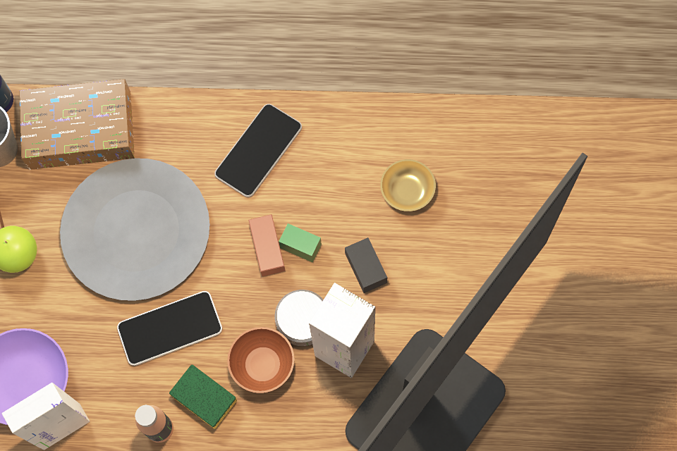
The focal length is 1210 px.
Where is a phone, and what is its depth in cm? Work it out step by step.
Position in the image: (169, 328)
Edge pixels: (123, 345), (216, 311)
Span in the image = √((216 - 123)² + (345 - 311)²) = 99 px
Actual span ≈ 15.6 cm
Depth = focal length × actual span / span in the image = 1210 × 15.6 / 99 = 190.7 cm
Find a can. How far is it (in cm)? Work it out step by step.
Position in the image: (297, 316)
Edge pixels: (289, 342), (303, 289)
Span in the image = √((303 - 289)² + (342 - 289)²) = 55 px
Actual span ≈ 8.5 cm
Depth = focal length × actual span / span in the image = 1210 × 8.5 / 55 = 187.0 cm
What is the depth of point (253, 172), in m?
1.991
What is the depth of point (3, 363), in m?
1.902
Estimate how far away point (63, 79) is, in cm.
298.0
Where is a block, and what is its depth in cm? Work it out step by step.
Position in the image: (266, 245)
Edge pixels: (260, 217), (273, 273)
Span in the image = √((273 - 260)² + (273 - 217)²) = 57 px
Actual span ≈ 9.5 cm
Depth = focal length × actual span / span in the image = 1210 × 9.5 / 57 = 201.7 cm
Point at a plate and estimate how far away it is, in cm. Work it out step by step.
Position in the image: (135, 229)
Edge pixels: (60, 229), (209, 229)
Span in the image = 209 - 60 = 149 px
Actual span ≈ 24.1 cm
Depth = focal length × actual span / span in the image = 1210 × 24.1 / 149 = 195.7 cm
